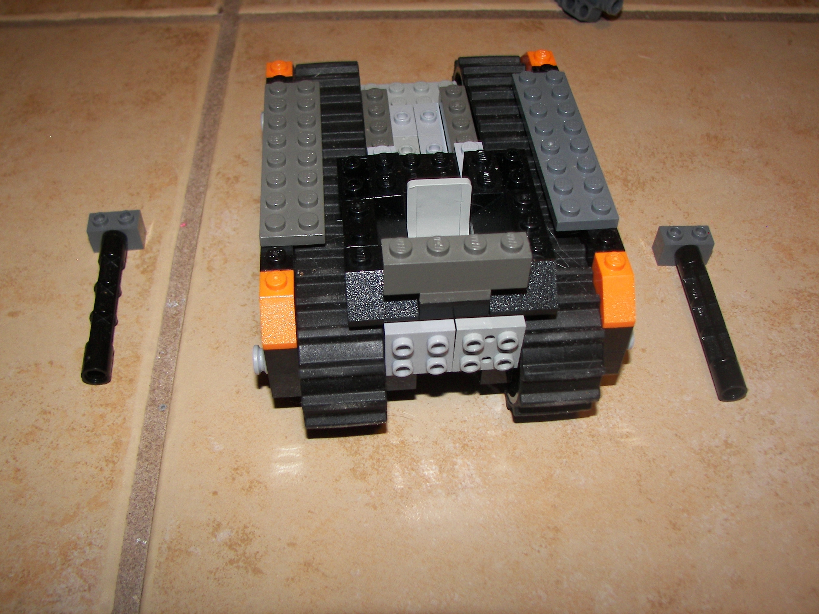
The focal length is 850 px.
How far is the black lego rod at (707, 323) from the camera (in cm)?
25.1
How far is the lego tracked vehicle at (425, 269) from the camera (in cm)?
24.3
